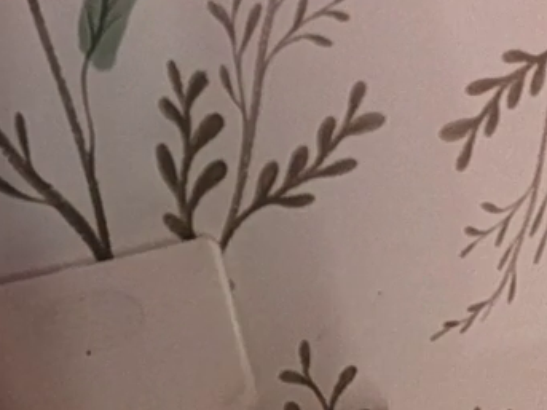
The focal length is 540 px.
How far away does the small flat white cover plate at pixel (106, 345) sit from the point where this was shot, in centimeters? 8.9
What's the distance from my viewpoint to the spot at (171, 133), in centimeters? 8.3
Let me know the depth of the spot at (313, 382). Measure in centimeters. 9.7
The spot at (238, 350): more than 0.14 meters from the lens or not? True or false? False.
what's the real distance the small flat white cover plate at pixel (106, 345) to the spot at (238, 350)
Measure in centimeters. 2.3
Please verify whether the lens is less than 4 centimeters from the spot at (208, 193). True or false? False.
